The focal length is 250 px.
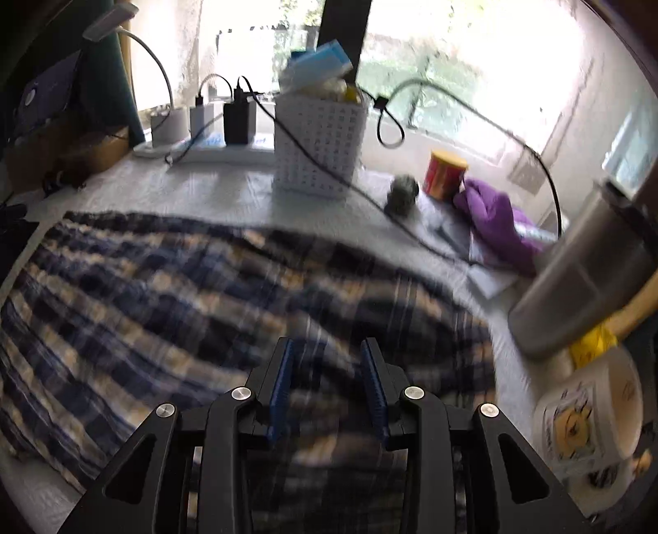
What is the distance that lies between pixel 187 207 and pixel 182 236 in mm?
69

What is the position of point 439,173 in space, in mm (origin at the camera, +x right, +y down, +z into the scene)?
(142, -135, 276)

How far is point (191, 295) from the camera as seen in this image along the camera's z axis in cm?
14.4

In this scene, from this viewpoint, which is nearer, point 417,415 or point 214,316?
point 417,415

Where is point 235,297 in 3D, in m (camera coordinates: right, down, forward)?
(-0.055, 0.010, 0.147)

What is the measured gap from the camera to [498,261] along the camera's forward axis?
21.6 centimetres

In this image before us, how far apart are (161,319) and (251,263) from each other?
7.0 cm

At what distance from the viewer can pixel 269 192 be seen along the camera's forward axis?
0.262m

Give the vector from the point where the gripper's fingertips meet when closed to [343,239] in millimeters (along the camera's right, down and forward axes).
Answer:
(14, -74, 97)

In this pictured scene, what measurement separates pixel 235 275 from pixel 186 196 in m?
0.154

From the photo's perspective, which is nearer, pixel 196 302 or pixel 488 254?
pixel 196 302

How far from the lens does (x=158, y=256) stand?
0.532 ft

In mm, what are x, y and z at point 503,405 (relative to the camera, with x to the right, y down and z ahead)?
(125, 87, 130)

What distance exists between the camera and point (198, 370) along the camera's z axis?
4.61 inches

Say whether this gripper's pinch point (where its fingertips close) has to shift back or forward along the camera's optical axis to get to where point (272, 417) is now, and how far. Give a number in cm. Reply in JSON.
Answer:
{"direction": "back", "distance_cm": 6.1}

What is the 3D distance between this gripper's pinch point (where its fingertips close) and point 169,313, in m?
0.098

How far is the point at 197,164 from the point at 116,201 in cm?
12.3

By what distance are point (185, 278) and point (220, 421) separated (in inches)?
4.62

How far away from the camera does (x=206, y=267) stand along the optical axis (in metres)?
0.158

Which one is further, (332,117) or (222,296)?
(332,117)

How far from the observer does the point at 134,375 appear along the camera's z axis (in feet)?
0.343

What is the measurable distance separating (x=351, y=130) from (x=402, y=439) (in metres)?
0.242

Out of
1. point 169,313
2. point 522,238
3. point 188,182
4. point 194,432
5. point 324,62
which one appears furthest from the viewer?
point 188,182

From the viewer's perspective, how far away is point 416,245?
0.763 feet

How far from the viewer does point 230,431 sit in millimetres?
58

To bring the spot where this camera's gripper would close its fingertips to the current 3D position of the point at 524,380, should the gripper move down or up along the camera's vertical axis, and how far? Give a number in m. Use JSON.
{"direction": "down", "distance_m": 0.041}

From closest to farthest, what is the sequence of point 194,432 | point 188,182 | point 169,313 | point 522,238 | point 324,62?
point 194,432 → point 169,313 → point 324,62 → point 522,238 → point 188,182
